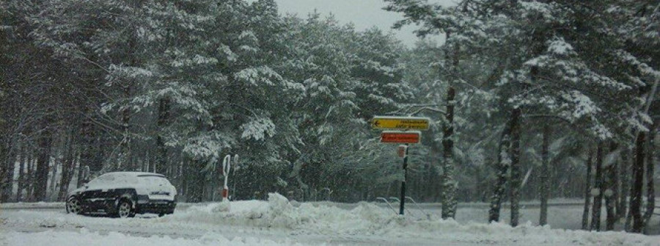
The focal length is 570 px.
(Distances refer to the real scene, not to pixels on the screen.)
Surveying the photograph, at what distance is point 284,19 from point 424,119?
1906cm

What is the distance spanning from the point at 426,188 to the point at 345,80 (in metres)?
18.8

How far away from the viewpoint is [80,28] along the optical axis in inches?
1044

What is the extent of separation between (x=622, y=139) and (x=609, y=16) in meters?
4.26

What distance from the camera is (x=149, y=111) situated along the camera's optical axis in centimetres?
3409

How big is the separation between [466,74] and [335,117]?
15.4m

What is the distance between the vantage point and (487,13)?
68.7ft

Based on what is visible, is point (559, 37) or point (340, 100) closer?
point (559, 37)

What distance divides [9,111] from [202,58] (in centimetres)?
955

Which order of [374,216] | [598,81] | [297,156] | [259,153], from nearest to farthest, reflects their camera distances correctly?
[374,216] < [598,81] < [259,153] < [297,156]

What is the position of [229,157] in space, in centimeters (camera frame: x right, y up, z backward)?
(-308, -105, -1725)

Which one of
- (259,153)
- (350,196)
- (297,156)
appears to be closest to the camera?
(259,153)

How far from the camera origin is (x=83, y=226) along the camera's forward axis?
45.3 feet

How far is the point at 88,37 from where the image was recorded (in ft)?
91.9

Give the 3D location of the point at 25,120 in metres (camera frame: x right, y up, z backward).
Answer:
(-14.32, 0.14, -26.58)

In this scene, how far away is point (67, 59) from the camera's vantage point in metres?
26.6

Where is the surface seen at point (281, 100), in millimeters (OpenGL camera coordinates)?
(-2763, 1308, -32531)

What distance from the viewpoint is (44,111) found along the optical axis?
27.5 m

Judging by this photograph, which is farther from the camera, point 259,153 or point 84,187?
point 259,153

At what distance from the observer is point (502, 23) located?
19.4 meters

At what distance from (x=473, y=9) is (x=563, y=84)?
426 cm

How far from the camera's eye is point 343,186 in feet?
141

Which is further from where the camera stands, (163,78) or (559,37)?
(163,78)
